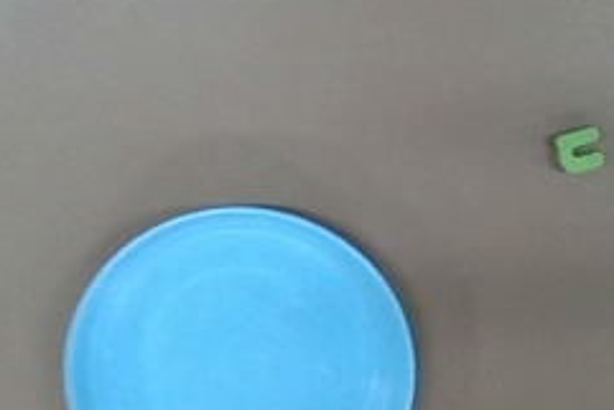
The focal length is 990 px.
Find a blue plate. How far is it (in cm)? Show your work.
Position in the image: (238, 342)
Edges: (64, 370), (414, 370)
Apparent size = 414 - 64 = 350 px
True size ≈ 20.0 cm
Distance from the camera = focal length · true size / apparent size = 990 · 20.0 / 350 = 56.6 cm
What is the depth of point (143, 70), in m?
0.549
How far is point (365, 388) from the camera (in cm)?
58.6
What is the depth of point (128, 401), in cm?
58.8
